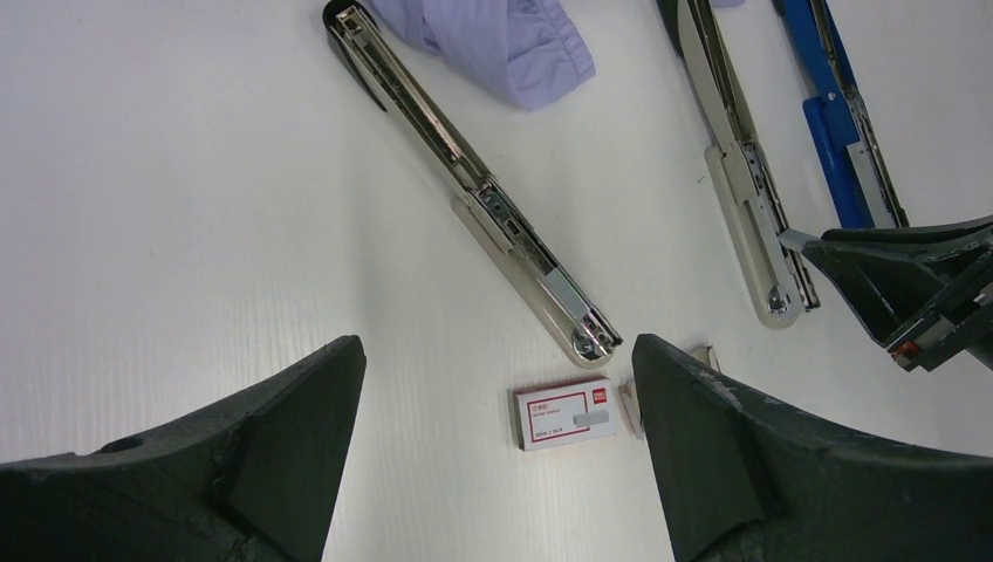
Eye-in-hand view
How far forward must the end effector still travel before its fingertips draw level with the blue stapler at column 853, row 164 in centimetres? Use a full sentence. The approach-axis offset between the TCP and the blue stapler at column 853, row 164 is 24.9 centimeters.
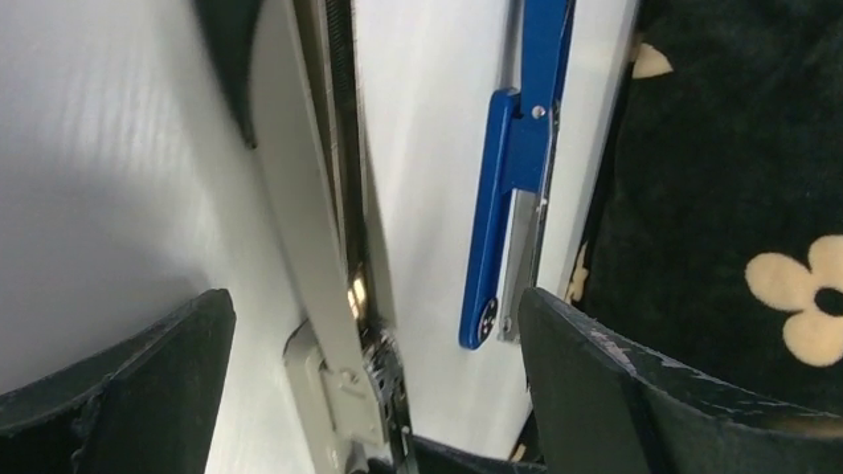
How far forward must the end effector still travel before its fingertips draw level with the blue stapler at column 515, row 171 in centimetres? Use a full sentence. The approach-axis offset between the TCP and the blue stapler at column 515, row 171 is 12.7 centimeters.
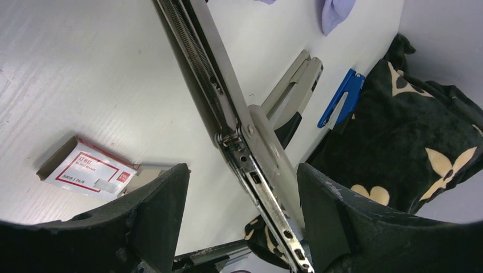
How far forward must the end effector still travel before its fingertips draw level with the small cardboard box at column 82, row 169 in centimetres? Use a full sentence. The approach-axis offset between the TCP and the small cardboard box at column 82, row 169 is 2.5 centimeters.
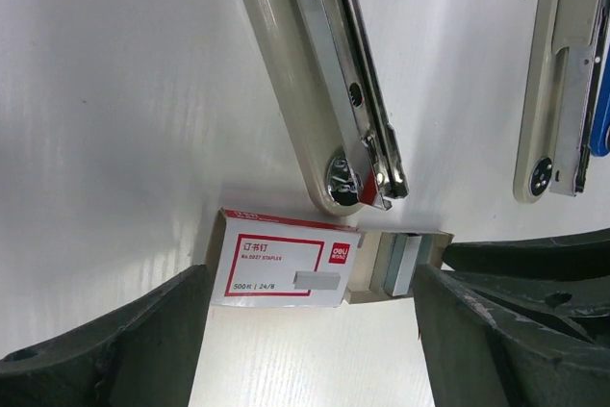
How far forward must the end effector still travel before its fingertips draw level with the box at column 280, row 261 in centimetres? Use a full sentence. The approach-axis offset between the TCP and the box at column 280, row 261 is 1.8 centimeters.
